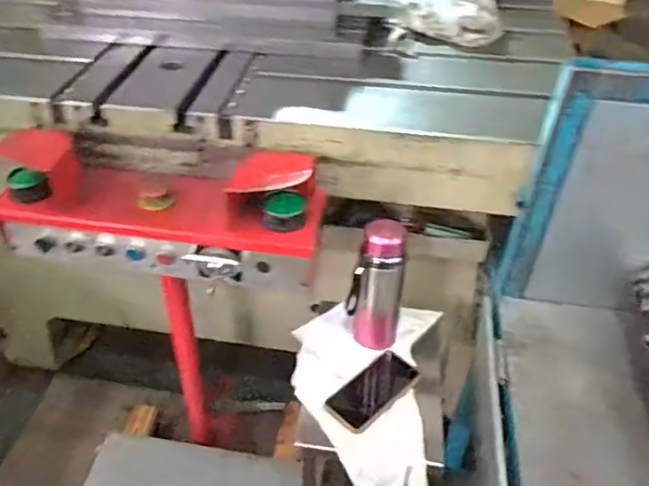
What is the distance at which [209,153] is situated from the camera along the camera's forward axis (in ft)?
3.235

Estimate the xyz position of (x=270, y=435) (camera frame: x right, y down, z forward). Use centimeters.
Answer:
(-13.5, 47.6, 146.8)

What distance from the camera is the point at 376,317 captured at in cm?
103.0

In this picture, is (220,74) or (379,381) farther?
(379,381)

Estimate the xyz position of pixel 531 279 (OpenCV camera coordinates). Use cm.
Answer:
(33.2, 5.9, 98.3)

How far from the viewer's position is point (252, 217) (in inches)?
37.64

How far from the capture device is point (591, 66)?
2.594 ft

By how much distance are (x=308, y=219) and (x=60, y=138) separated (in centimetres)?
50.9

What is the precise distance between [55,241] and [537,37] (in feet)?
3.341

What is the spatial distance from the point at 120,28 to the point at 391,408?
1010 millimetres

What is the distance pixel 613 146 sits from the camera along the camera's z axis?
2.777 ft

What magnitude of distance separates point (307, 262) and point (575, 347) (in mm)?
443

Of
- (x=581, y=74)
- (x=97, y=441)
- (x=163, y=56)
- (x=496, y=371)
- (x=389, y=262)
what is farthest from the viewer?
(x=97, y=441)

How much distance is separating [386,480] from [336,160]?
513 mm

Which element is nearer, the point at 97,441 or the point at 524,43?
the point at 524,43

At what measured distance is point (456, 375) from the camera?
1363 mm

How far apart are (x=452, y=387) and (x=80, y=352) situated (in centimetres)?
97.6

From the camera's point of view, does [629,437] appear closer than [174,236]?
Yes

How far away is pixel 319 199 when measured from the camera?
1.005m

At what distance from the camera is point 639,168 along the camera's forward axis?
0.868 meters

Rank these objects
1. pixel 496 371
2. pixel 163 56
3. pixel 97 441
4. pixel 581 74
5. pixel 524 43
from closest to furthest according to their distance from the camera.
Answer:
pixel 581 74
pixel 496 371
pixel 163 56
pixel 524 43
pixel 97 441

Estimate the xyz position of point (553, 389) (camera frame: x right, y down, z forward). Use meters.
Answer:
(0.316, 0.203, 0.847)

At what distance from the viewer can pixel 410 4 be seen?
124.4cm
